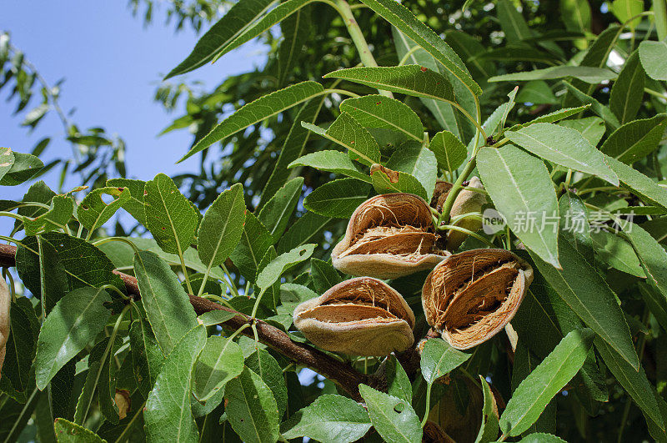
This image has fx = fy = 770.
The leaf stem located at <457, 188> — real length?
31 mm
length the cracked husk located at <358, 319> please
40 mm
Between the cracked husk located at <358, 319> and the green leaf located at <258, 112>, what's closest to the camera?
The cracked husk
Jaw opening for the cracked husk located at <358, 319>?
26 mm
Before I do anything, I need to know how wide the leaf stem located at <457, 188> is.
3 mm
